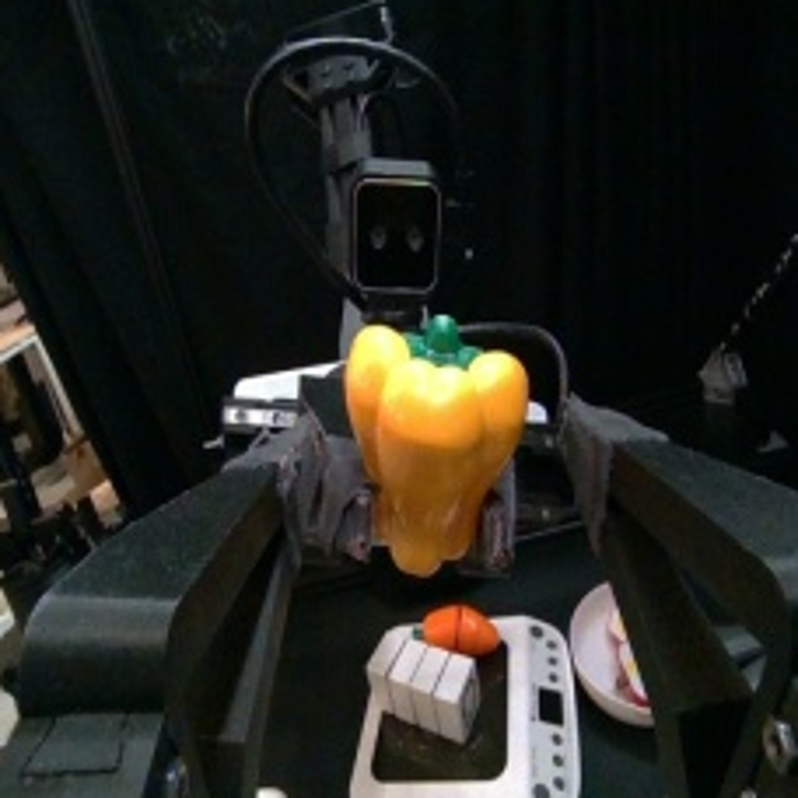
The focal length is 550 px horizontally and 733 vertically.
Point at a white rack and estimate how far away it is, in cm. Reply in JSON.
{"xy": [463, 726], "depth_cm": 45.4}
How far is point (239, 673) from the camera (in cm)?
10.6
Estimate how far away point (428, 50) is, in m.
0.690
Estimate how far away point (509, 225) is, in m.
0.752
